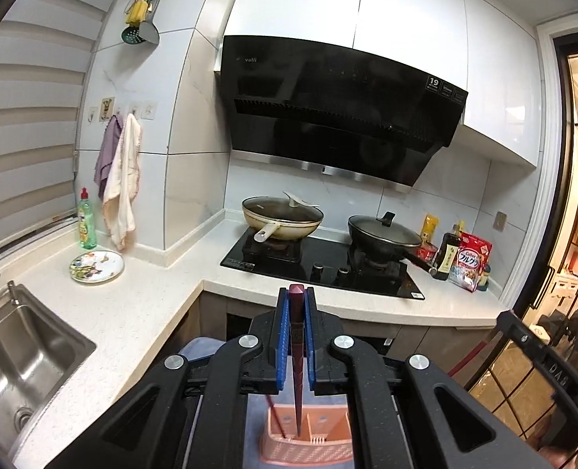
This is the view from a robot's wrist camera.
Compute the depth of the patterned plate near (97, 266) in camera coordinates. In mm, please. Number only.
587
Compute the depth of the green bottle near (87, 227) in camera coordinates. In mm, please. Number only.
648
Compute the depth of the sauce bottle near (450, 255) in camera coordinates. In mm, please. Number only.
917
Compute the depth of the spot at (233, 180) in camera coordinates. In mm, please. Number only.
1190
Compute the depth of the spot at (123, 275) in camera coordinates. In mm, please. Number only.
601
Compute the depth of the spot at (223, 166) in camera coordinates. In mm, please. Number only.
1091
